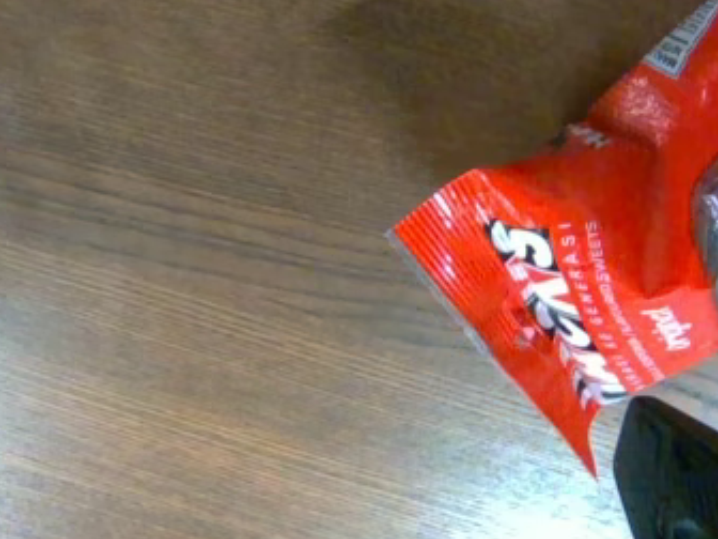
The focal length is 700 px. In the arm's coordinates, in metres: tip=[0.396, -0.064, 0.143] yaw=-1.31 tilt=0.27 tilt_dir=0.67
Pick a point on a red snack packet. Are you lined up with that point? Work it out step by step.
Red snack packet: pixel (610, 251)
Where the gripper would land: (327, 203)
Error right in the picture ≈ 0.076 m
Error up in the picture ≈ 0.002 m
Picture right, in the arm's axes = (cos(yaw), sin(yaw)) = (cos(-1.31), sin(-1.31)) = (0.258, -0.966)
Picture up, in the arm's axes = (-sin(yaw), cos(yaw)) = (0.966, 0.258)
Move = error right · picture right + error up · picture up = 0.076 · (0.258, -0.966) + 0.002 · (0.966, 0.258) = (0.022, -0.073) m
New position = tip + move = (0.396, -0.064) + (0.022, -0.073) = (0.418, -0.137) m
Length of the move = √(0.022² + (-0.073)²) = 0.076 m
Lined up (within 0.02 m)? 0.076 ≥ 0.02, so no
